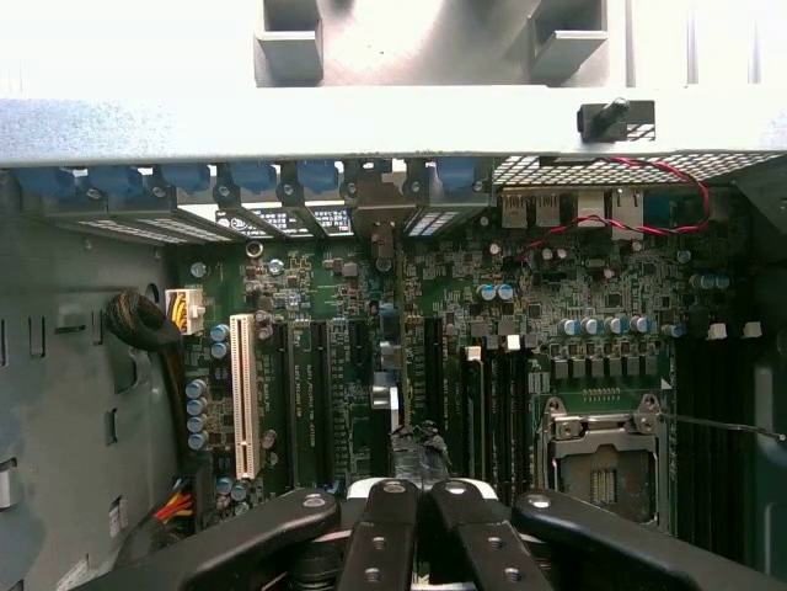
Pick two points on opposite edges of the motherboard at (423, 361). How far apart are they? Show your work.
Physical size ≈ 27.3 cm
Opposite edges: (186, 361), (674, 361)
Size in pixels = 674 - 186 = 488 px
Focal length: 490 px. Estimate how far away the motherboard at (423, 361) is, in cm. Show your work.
Depth = focal length × physical size / size in pixels = 490 × 27.3 / 488 = 27.4 cm
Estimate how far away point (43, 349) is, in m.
0.163
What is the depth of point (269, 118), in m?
0.114
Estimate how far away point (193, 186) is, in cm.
14.7
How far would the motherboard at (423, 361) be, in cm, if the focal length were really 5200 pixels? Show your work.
Depth = focal length × physical size / size in pixels = 5200 × 27.3 / 488 = 290.9 cm
